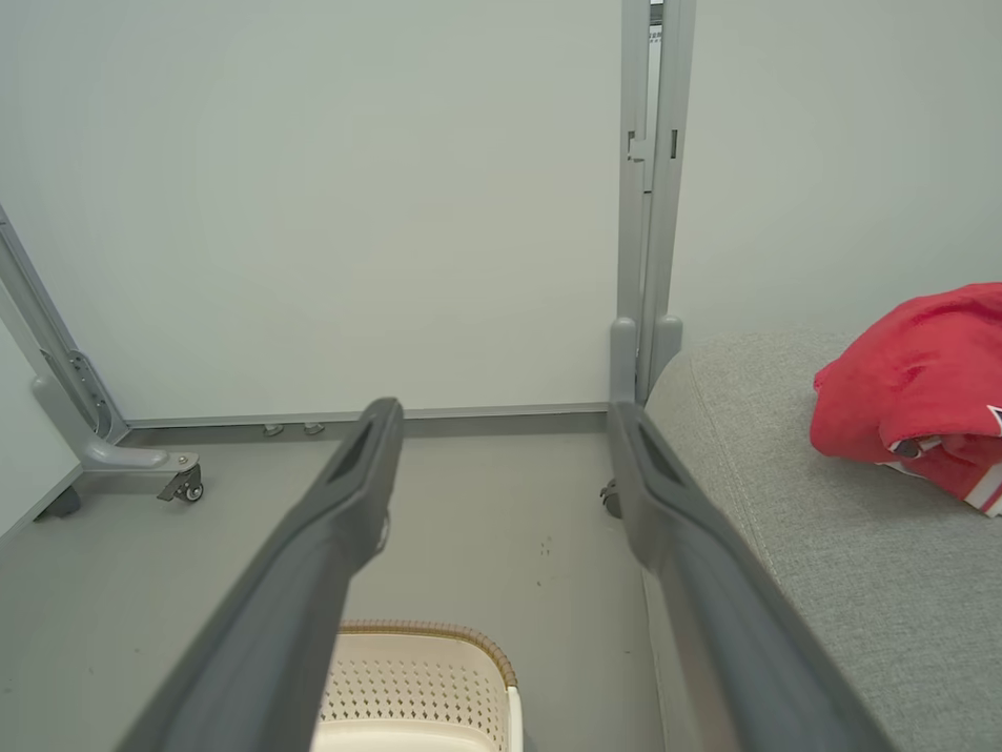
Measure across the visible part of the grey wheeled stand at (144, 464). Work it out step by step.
True size: about 28.9 cm
Endpoints: (44, 409), (202, 496)
Apparent size = sqrt((202 - 44)^2 + (496 - 409)^2) = 180 px
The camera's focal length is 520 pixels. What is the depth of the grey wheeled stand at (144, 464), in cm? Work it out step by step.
Distance from the camera = focal length * true size / apparent size = 520 * 28.9 / 180 = 83.5 cm
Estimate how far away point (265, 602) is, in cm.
6.7
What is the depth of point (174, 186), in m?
0.76
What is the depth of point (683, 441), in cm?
44.6
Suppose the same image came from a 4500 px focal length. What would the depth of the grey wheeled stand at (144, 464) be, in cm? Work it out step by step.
Distance from the camera = focal length * true size / apparent size = 4500 * 28.9 / 180 = 722.5 cm
